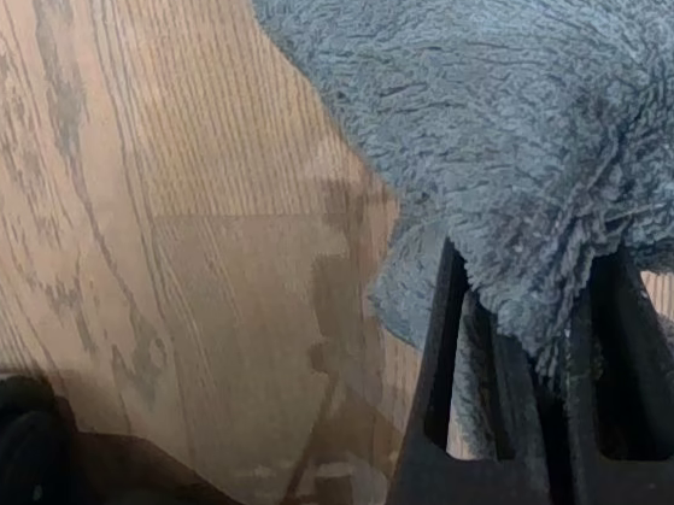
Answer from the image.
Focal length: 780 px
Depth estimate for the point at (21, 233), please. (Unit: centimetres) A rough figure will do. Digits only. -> 55
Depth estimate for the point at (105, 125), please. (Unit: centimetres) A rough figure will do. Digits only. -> 51
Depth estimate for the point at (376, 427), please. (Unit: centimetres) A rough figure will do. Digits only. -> 55
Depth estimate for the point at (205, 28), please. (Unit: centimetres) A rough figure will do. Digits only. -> 47
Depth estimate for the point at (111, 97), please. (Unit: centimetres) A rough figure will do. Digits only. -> 50
